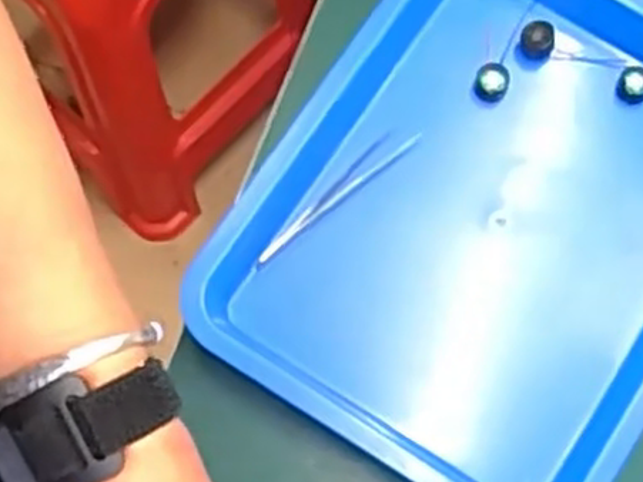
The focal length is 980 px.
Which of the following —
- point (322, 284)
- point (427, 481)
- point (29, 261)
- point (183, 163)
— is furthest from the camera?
point (183, 163)

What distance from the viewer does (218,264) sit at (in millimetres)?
569

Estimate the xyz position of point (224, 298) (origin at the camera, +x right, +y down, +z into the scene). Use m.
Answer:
(-0.056, 0.035, 0.570)

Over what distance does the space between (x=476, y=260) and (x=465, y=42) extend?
0.14 m

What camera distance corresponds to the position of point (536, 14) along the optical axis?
0.63 meters

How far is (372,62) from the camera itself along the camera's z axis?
0.61m

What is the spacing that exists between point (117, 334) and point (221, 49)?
1.21m

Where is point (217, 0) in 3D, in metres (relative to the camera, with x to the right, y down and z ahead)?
(-0.148, -0.338, 1.461)

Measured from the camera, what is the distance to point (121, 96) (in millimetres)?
1089

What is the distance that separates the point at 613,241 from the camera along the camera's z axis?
597mm

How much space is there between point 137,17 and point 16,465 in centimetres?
78.8

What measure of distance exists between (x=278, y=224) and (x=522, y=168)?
0.502 ft

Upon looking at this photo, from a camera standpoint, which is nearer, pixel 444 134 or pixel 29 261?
pixel 29 261

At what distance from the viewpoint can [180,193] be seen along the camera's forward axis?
1.34m

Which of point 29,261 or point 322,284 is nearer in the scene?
point 29,261

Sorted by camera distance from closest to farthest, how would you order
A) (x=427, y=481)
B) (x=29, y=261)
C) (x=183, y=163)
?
1. (x=29, y=261)
2. (x=427, y=481)
3. (x=183, y=163)

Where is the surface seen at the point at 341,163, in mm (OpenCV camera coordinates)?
(12, -45, 601)

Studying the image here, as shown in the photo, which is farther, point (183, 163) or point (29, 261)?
point (183, 163)

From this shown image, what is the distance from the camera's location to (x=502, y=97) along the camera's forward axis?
2.030 feet

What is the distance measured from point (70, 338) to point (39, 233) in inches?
1.34

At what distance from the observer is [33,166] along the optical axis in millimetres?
308

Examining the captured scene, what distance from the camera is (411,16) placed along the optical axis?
623 millimetres

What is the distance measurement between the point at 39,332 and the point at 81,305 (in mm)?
16
